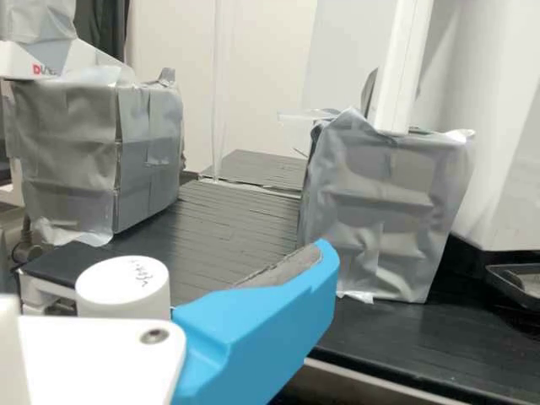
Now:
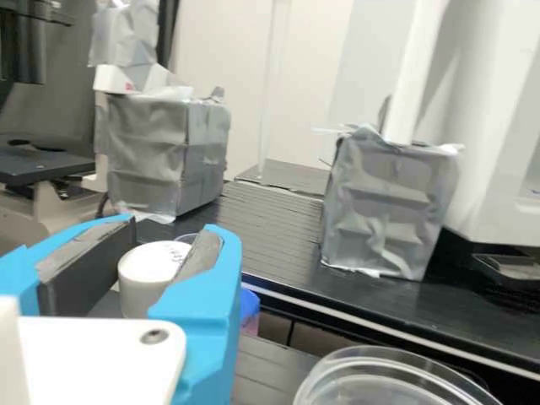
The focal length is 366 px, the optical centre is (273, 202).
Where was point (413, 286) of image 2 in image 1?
[416, 311]
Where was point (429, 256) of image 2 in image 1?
[433, 272]
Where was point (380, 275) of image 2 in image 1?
[375, 299]
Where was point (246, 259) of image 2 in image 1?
[202, 291]
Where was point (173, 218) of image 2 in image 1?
[110, 237]
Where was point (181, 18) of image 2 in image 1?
out of view
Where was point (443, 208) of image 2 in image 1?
[451, 213]
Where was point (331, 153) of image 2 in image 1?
[307, 142]
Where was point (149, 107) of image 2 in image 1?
[66, 95]
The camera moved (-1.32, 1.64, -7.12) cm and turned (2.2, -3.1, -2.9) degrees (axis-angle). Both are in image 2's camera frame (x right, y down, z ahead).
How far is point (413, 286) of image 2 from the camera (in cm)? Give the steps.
Match in image 1: (416, 311)
Lens distortion: small
With the camera's turn undone = (416, 311) rotated by (-2.2, 3.1, 2.9) degrees = (435, 337)
Parallax in y = 337 − 286 = 51 px
Pixels from centre = 337 − 202 = 135 px
Depth = (focal length × move down − pixels from centre × move ahead) ÷ parallax = (366 × 1.64 − 135 × (-7.12)) ÷ 51 = (600.24 − (-961.2)) ÷ 51 = 1561.44 ÷ 51 = 30.6 cm
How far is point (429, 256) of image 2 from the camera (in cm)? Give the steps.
Match in image 1: (433, 272)
Lens distortion: small
With the camera's turn undone = (433, 272) rotated by (-2.2, 3.1, 2.9) degrees = (454, 298)
Parallax in y = 298 − 256 = 42 px
Pixels from centre = 298 − 202 = 96 px
Depth = (focal length × move down − pixels from centre × move ahead) ÷ parallax = (366 × 1.64 − 96 × (-7.12)) ÷ 42 = (600.24 − (-683.52)) ÷ 42 = 1283.76 ÷ 42 = 30.6 cm
